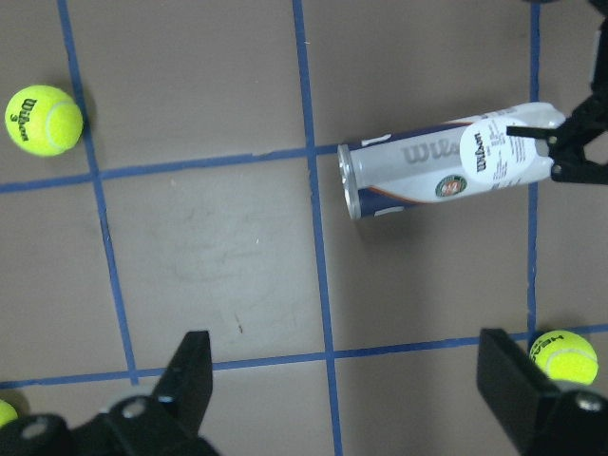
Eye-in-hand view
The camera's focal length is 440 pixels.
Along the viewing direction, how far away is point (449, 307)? 51.5 centimetres
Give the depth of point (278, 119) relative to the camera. 47.0 centimetres
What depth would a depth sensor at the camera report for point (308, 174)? 48.3 centimetres
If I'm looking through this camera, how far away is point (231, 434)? 55.1 centimetres
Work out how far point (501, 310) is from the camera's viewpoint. 51.4 centimetres
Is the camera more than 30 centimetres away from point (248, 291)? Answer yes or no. yes
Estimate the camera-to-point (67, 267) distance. 50.6 centimetres
